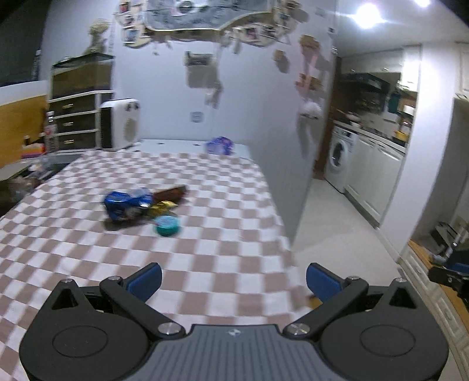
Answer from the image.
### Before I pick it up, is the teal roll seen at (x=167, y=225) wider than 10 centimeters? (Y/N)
N

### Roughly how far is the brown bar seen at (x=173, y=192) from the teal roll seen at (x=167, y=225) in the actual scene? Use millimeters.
105 millimeters

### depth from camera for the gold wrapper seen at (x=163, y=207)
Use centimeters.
43.8 centimeters

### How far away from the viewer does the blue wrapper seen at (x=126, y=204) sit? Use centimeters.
38.8 centimeters

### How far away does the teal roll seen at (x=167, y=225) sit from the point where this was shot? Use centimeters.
39.6 centimeters

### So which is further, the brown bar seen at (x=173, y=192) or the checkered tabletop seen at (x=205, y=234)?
the brown bar

